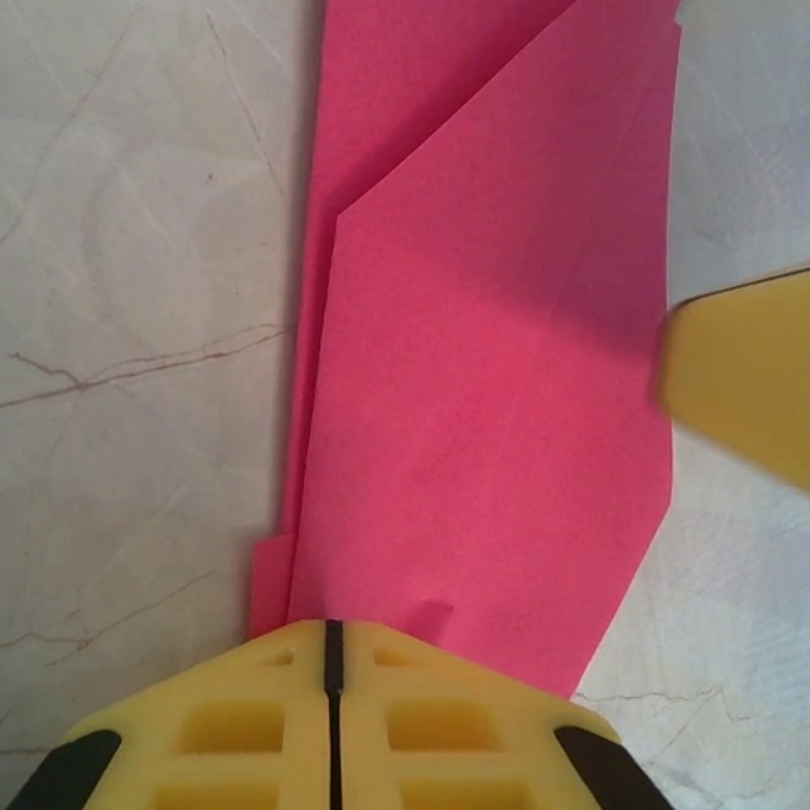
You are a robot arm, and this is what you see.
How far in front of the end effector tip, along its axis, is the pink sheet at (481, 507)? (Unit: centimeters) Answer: 2.4 centimeters
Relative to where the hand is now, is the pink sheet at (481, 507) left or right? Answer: Right
